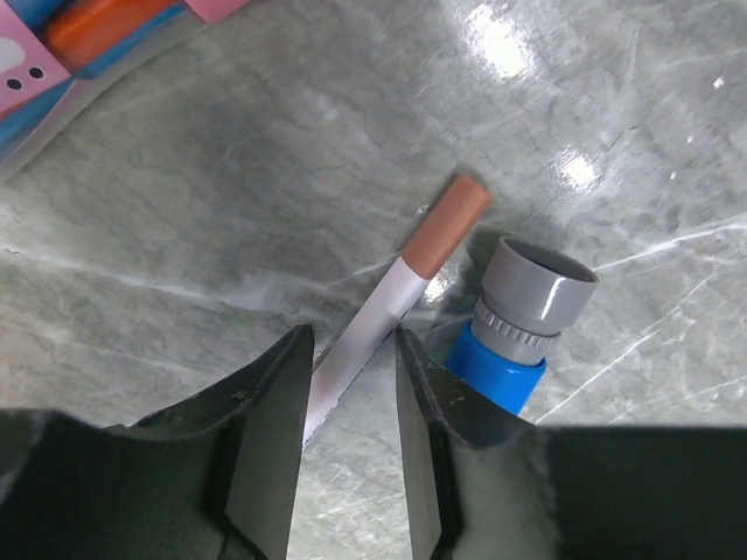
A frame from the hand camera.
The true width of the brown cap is 1.2 cm.
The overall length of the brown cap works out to 3.1 cm.
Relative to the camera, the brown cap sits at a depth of 12.9 cm.
